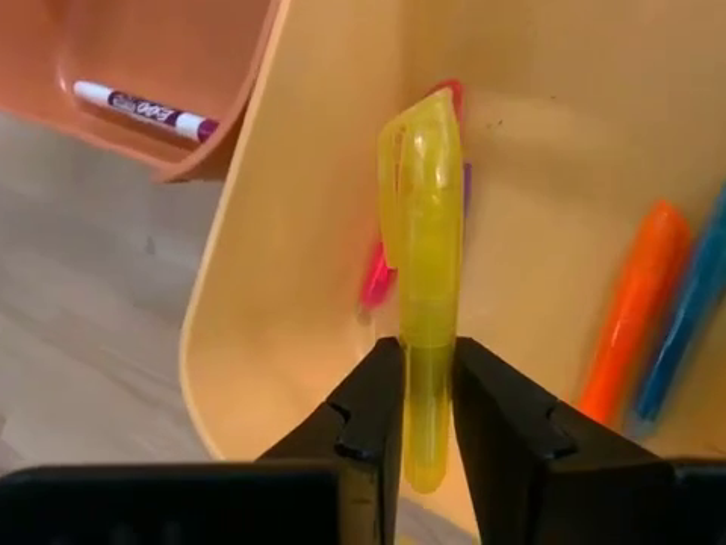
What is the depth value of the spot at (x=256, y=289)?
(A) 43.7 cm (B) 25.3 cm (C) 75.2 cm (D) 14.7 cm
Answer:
D
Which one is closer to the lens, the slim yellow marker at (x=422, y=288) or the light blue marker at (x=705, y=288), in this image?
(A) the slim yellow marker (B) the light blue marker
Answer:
A
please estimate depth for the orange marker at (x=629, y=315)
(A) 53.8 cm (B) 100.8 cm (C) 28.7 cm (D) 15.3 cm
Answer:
D
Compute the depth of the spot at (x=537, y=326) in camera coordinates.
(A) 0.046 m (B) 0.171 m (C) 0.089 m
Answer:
B
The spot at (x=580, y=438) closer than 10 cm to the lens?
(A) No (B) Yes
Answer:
B
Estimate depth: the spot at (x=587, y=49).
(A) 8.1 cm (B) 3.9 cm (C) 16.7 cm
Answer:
C
